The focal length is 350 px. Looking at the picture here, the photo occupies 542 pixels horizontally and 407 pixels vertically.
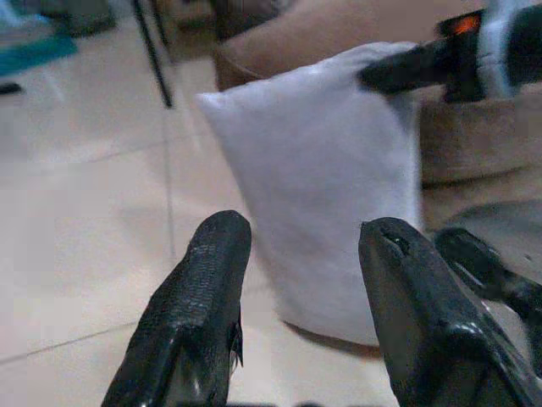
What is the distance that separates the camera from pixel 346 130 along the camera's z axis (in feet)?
1.265

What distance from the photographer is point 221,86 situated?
0.654 metres

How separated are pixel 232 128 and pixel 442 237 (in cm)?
28.0

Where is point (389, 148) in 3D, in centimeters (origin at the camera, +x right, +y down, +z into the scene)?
(12.6, -6.0, 38.6)

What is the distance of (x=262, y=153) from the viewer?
1.423ft

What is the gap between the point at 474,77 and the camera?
0.266 meters

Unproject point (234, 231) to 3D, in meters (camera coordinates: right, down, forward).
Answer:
(-0.010, 0.006, 0.080)

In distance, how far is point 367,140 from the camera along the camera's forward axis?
38.5 centimetres

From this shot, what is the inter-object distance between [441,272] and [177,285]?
0.052 meters

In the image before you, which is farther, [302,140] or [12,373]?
[12,373]

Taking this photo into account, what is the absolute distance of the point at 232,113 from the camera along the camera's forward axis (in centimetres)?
42.6

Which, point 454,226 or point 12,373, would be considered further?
point 12,373

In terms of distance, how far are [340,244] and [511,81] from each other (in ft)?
0.857

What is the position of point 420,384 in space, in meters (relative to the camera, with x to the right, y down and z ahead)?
(0.027, 0.034, 0.065)

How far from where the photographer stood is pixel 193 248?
0.075 meters

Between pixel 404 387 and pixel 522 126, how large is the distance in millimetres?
512

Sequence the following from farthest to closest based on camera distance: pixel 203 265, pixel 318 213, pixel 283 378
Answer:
pixel 283 378 > pixel 318 213 > pixel 203 265

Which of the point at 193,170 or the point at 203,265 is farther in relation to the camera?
the point at 193,170

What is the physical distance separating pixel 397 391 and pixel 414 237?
33mm

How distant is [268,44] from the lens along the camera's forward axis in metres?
0.524

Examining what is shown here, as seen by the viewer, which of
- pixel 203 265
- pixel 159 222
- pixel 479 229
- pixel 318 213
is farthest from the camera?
pixel 159 222

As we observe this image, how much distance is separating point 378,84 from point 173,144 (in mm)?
740

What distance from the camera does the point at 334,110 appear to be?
0.382 meters
